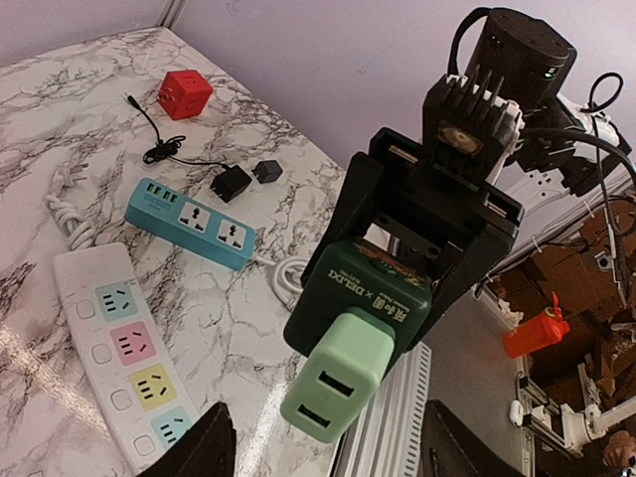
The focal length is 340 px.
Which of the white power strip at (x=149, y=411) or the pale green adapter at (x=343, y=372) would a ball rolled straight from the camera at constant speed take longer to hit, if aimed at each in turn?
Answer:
the white power strip
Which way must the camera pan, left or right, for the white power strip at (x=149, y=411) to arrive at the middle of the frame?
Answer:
left
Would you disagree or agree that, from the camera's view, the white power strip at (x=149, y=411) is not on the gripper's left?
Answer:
disagree
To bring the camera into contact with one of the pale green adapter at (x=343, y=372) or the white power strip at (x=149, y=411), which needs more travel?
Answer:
the white power strip
